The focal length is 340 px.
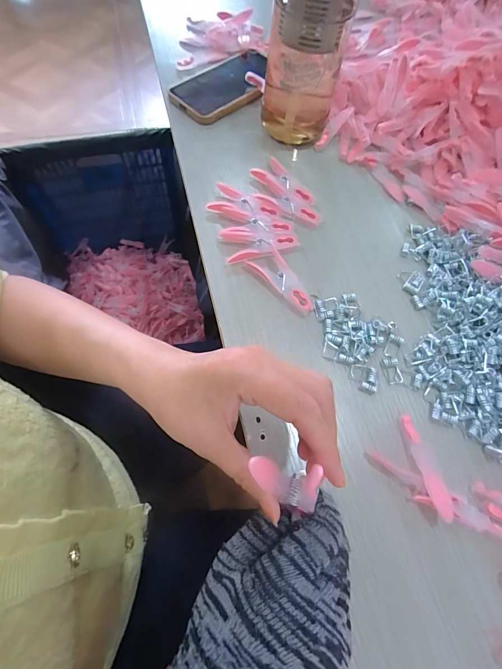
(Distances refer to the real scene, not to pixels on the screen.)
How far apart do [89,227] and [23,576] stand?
112.2 cm

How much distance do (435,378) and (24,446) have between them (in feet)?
1.050

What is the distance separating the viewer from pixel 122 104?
5.012 feet

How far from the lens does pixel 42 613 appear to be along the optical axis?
192mm

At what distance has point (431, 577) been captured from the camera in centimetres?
24.5

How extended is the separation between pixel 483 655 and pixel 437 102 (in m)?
0.539

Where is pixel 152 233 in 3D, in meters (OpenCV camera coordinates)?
(-0.342, -0.349, 1.180)

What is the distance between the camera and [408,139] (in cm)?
42.2

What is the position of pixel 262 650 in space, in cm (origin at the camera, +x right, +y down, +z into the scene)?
(0.6, 15.9, 17.1)

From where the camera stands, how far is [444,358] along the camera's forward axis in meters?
0.305

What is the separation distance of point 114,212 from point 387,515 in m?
1.135

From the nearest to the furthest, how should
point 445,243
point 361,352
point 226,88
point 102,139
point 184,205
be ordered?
point 361,352, point 445,243, point 226,88, point 102,139, point 184,205

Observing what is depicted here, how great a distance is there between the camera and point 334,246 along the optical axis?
36.4cm

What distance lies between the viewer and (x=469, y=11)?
0.521 meters

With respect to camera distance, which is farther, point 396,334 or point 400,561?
point 396,334

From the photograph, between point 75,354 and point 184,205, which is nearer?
point 75,354

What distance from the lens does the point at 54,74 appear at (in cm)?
154.1

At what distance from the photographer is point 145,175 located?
101.4cm

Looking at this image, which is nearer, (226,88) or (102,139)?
(226,88)

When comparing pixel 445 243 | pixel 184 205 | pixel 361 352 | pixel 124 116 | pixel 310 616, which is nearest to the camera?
pixel 310 616

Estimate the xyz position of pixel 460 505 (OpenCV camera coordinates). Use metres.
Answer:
(0.158, 0.129, 0.258)

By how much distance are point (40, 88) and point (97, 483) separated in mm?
1919

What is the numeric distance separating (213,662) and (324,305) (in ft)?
0.872
